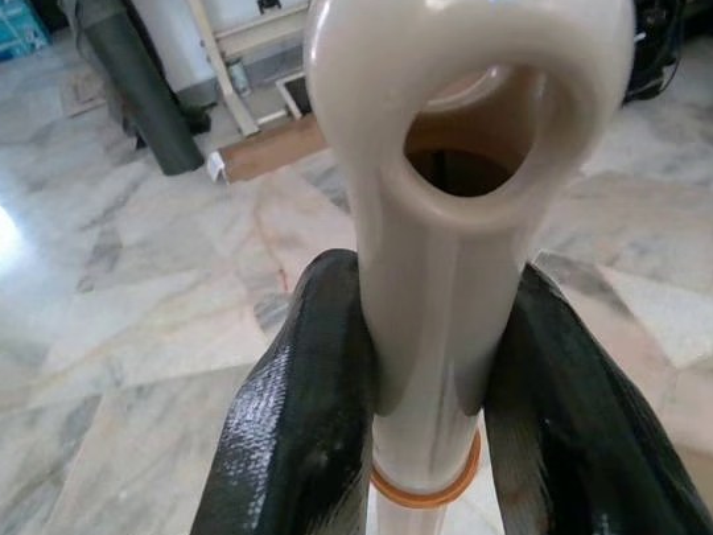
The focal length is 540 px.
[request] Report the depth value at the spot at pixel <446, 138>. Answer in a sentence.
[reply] Looking through the camera, the spot at pixel <446, 138> is about 0.061 m away.
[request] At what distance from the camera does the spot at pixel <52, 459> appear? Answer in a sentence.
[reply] In camera coordinates, the spot at pixel <52, 459> has a depth of 1.058 m.
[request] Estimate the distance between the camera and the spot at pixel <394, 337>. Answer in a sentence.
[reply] Relative to the camera, the spot at pixel <394, 337> sits at a depth of 0.074 m.
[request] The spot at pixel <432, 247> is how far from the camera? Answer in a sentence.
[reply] Looking through the camera, the spot at pixel <432, 247> is about 0.060 m away.
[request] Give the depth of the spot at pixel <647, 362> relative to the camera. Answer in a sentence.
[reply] The distance between the lens and the spot at pixel <647, 362> is 0.920 m.
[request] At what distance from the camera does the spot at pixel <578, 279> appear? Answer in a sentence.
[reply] Looking through the camera, the spot at pixel <578, 279> is about 1.079 m away.
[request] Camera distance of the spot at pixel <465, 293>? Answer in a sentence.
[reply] The camera's distance to the spot at pixel <465, 293> comes out to 0.064 m.
